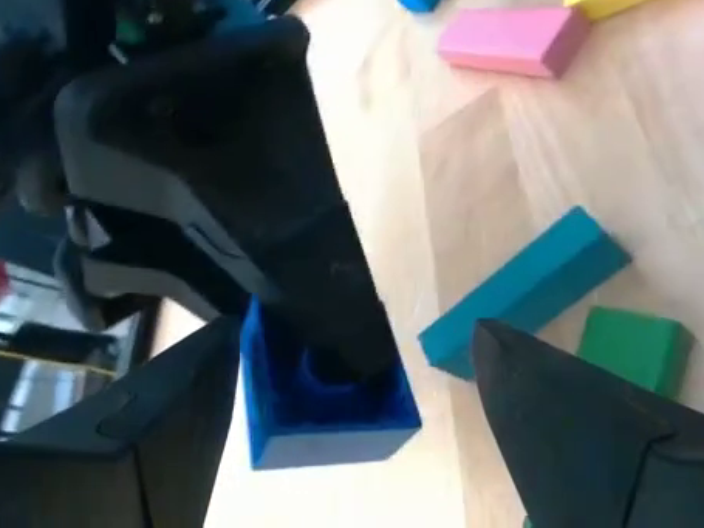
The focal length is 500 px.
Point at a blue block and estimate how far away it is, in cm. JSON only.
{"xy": [322, 401], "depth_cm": 10.4}
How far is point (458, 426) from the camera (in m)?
0.187
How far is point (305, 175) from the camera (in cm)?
11.1
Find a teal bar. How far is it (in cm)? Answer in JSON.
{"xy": [523, 287], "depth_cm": 16.3}
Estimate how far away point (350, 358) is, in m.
0.103
